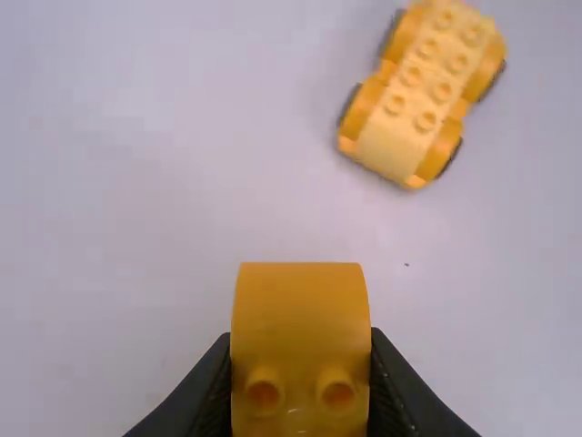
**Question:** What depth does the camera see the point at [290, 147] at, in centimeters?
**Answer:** I'd say 20.5 centimeters.

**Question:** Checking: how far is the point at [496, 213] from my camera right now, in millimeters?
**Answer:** Somewhere near 197 millimeters.

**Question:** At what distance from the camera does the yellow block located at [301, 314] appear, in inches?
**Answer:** 3.4 inches or so.

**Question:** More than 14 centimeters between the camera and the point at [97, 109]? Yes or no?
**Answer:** Yes

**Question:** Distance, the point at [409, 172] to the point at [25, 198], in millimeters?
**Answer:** My estimate is 219 millimeters.

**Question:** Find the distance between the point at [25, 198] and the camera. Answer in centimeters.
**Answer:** I'd say 20.8 centimeters.

